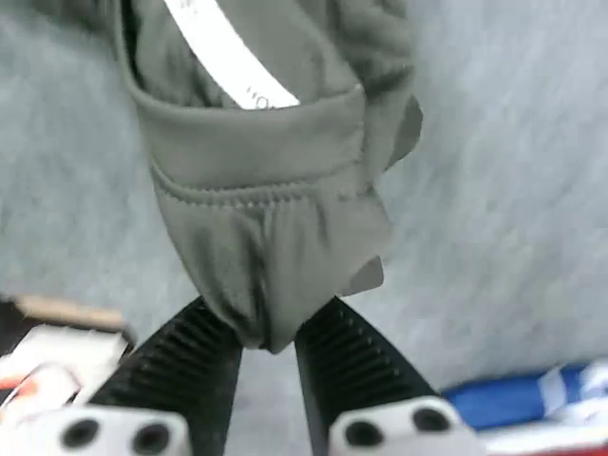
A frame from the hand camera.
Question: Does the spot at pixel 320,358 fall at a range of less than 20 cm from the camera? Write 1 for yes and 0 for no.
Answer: 1

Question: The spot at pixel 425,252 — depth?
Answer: Roughly 22.9 cm

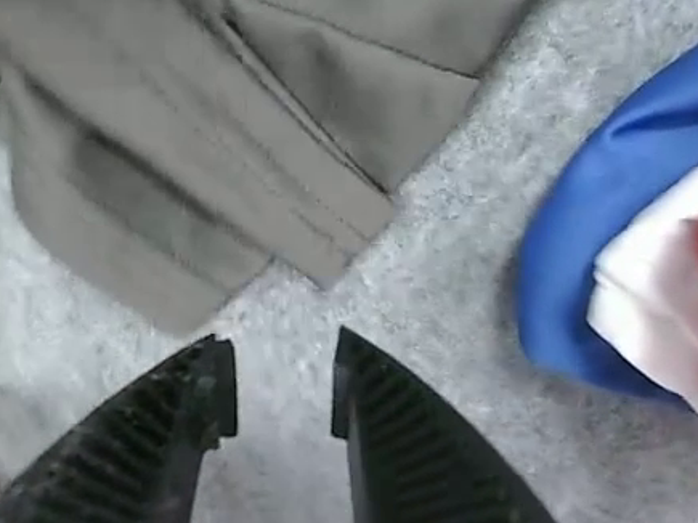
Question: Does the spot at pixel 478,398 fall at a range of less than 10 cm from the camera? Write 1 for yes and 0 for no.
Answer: 0

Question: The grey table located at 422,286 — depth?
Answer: Roughly 21.1 cm

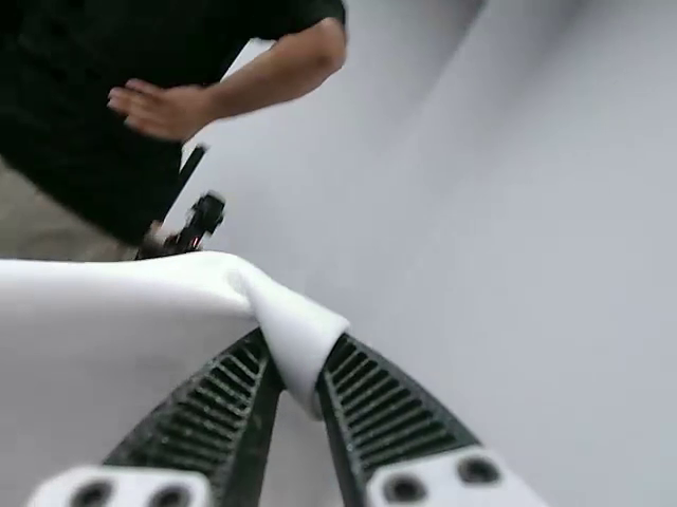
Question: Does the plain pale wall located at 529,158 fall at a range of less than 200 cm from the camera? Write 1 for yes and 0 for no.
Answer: 1

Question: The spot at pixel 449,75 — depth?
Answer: Roughly 186.7 cm

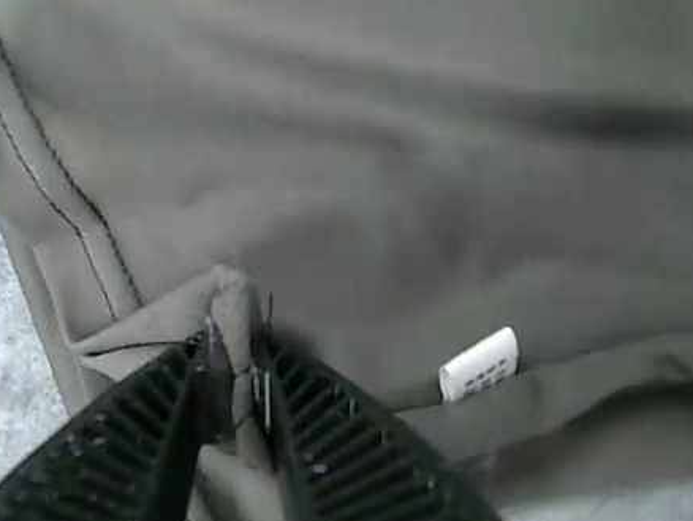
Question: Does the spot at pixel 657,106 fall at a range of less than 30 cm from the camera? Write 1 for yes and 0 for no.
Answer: 1

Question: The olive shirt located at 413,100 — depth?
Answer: Roughly 16.4 cm

